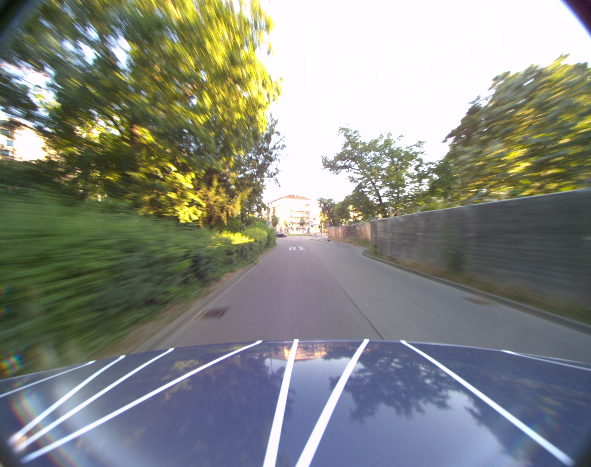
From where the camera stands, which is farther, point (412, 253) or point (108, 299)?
point (412, 253)

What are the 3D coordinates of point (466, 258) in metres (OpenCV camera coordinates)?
(4.79, 0.64, 5.84)

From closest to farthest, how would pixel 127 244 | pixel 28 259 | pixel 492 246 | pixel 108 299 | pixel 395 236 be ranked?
1. pixel 28 259
2. pixel 108 299
3. pixel 127 244
4. pixel 492 246
5. pixel 395 236

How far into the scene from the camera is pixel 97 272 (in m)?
2.65

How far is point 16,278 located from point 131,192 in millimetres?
6524

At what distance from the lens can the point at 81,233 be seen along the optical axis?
8.56 ft

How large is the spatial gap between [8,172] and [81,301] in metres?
6.34

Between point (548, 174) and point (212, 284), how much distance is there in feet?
32.4

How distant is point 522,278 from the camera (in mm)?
4465

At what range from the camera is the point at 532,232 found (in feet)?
14.0

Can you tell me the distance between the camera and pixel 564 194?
21.9ft

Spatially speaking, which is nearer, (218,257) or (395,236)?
(218,257)

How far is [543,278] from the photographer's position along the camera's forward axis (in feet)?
13.4

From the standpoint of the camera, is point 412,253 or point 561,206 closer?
point 561,206

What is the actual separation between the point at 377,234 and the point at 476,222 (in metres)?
7.33

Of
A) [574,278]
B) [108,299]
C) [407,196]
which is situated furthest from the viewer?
[407,196]

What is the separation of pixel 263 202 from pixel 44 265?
29.8 meters

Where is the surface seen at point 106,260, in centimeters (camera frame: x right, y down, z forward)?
(-252, 33, 276)

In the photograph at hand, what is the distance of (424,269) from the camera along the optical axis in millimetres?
7678

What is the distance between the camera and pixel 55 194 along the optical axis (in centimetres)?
599

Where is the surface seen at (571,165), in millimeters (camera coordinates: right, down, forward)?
(7156, -1814, 5394)

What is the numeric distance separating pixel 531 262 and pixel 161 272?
7288 millimetres

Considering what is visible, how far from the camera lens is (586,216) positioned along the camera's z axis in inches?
137
